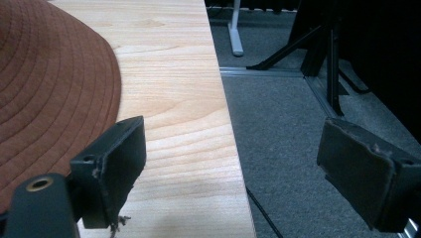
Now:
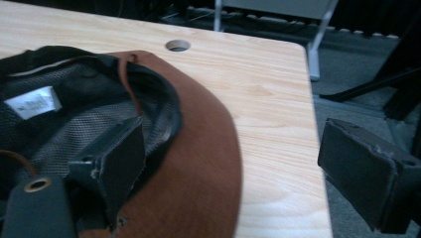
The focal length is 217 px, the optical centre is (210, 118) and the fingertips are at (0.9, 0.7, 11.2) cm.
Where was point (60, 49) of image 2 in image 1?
out of view
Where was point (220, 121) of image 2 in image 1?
[90, 46]
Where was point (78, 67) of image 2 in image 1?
out of view
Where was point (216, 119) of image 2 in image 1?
[83, 44]
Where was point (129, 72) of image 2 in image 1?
out of view
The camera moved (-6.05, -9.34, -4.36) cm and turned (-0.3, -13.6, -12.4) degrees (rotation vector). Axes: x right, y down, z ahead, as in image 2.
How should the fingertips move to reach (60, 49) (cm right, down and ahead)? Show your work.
In image 1: out of view, so can't triangulate
Estimated depth ~ 23.2 cm
Right of the camera ~ -16.3 cm
Down from the camera ~ -7.6 cm
Offset = (right, down, depth) - fingertips = (-16.3, -7.6, 23.2) - (0.9, 0.7, 11.2) = (-17.2, -8.3, 12.0) cm
Between the fingers? no
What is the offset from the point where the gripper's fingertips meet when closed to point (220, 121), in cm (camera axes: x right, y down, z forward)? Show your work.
In image 1: (90, 46)
Lens distortion: small
Without the rotation = (90, 46) rotated by (0.3, 13.6, 12.4) degrees = (166, 34)
Parallax in y = 34 - 121 = -87 px
Pixels from centre = 34 - 118 = -84 px
Depth = (focal length * move down - pixels from centre * move ahead) / parallax = (217 * (-9.34) - (-84) * (-4.36)) / (-87) = (-2026.78 - 366.24) / (-87) = -2393.02 / (-87) = 27.5 cm
Right of the camera ~ 1.4 cm
Down from the camera ~ 0.3 cm
Offset = (right, down, depth) - fingertips = (1.4, 0.3, 27.5) - (0.9, 0.7, 11.2) = (0.5, -0.4, 16.3) cm
Between the fingers? no
